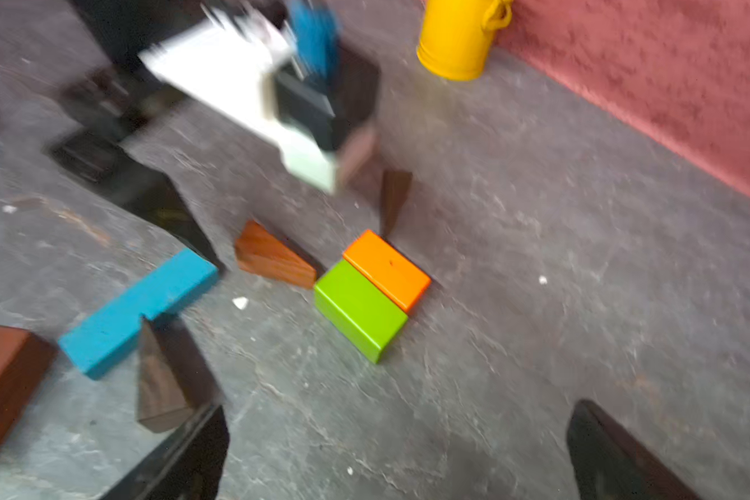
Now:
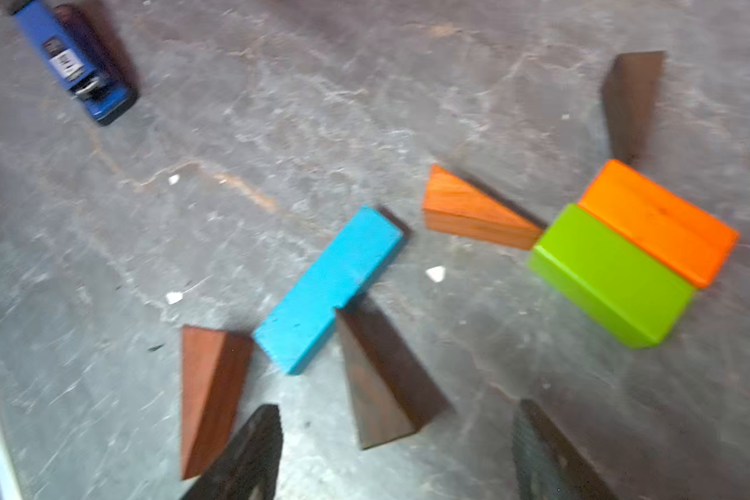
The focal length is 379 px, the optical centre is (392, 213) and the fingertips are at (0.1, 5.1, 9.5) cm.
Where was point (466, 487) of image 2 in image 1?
[227, 465]
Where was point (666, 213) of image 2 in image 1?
[392, 264]
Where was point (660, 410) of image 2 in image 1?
[380, 399]
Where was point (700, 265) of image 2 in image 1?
[407, 297]
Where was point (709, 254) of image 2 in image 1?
[413, 291]
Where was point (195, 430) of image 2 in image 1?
out of view
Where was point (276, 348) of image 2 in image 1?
[77, 351]
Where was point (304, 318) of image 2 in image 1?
[112, 327]
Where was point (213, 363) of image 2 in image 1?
[7, 358]
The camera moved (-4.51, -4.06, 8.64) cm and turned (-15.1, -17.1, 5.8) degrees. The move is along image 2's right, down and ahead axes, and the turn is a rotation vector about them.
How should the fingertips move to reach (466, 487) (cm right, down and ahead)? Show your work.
Same point in image 1: (227, 465)
Lens distortion: small
With the camera's turn undone = (227, 465) rotated by (15.1, 17.1, -5.8) degrees = (378, 336)
Parallax in y = 336 − 487 = -151 px
Pixels from centre = 336 − 213 = 123 px
Depth = (focal length × move down − pixels from centre × move ahead) / parallax = (379 × (-4.06) − 123 × 8.64) / (-151) = (-1538.74 − 1062.72) / (-151) = -2601.46 / (-151) = 17.2 cm
Right of the camera ≈ 3.4 cm
Down from the camera ≈ 11.6 cm
Offset = (right, down, depth) − fingertips = (3.4, 11.6, 17.2) − (0.1, 5.1, 9.5) = (3.3, 6.5, 7.7) cm
Between the fingers? no
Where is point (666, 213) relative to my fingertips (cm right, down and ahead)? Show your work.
Same point in image 1: (392, 264)
Lens distortion: small
With the camera's turn undone = (392, 264) rotated by (15.1, 17.1, -5.8) degrees = (509, 157)
Parallax in x = 509 − 666 = -157 px
Pixels from centre = 509 − 392 = 117 px
Depth = (focal length × move right − pixels from centre × move ahead) / parallax = (379 × (-4.51) − 117 × 8.64) / (-157) = (-1709.29 − 1010.88) / (-157) = -2720.17 / (-157) = 17.3 cm
Right of the camera = (x − centre x) × depth / focal length = (666 − 392) × 17.3 / 379 = 12.5 cm
Down from the camera = (y − centre y) × depth / focal length = (213 − 213) × 17.3 / 379 = 0.0 cm
Offset = (right, down, depth) − fingertips = (12.5, 0.0, 17.3) − (0.1, 5.1, 9.5) = (12.4, -5.1, 7.8) cm
Between the fingers? no
